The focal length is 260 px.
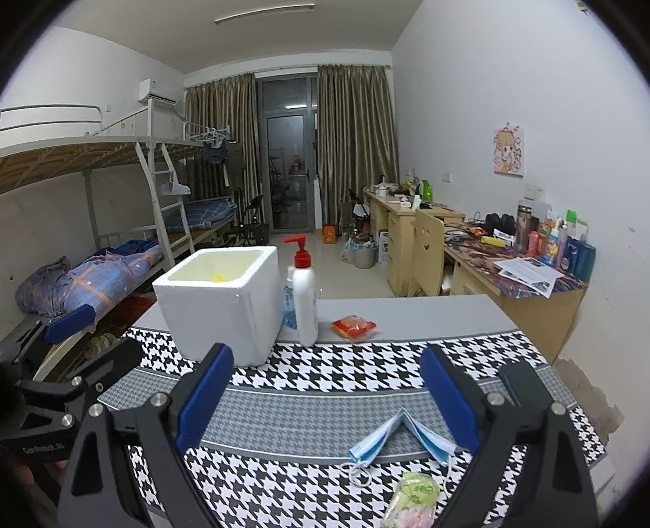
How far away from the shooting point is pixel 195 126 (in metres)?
3.102

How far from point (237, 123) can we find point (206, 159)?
3.836 ft

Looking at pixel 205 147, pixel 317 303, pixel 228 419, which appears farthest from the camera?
pixel 205 147

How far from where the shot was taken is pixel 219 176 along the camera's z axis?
11.825 ft

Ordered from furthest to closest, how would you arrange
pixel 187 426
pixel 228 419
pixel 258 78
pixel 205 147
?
1. pixel 258 78
2. pixel 205 147
3. pixel 228 419
4. pixel 187 426

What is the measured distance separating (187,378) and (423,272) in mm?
1338

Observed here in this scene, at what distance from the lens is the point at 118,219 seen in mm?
2165

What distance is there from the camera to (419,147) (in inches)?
103.19

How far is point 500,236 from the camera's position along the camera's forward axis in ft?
3.364

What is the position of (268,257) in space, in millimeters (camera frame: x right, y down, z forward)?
(-98, -12, 439)

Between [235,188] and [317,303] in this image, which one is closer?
[317,303]

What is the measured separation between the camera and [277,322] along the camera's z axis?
48.2cm

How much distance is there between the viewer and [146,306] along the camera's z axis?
158.3cm

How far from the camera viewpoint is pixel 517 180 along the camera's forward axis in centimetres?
109.1

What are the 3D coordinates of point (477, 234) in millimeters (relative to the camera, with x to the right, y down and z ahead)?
(791, -165, 1148)

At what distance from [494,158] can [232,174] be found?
3207 millimetres

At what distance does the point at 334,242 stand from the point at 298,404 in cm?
330.4

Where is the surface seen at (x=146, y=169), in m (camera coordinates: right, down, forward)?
(-1.324, -0.720, 1.455)

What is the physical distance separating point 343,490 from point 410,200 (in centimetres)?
217.2

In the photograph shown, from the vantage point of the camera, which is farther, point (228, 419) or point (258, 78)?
point (258, 78)

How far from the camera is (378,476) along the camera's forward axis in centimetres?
21.2

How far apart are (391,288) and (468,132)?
1523 mm

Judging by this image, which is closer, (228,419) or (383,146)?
(228,419)
